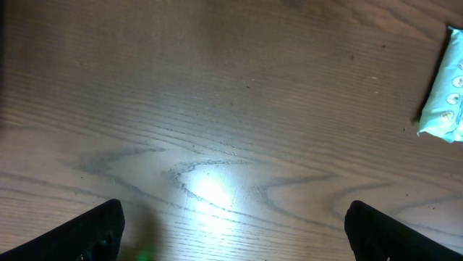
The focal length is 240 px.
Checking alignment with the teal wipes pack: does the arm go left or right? right
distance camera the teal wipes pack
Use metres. 0.277 m
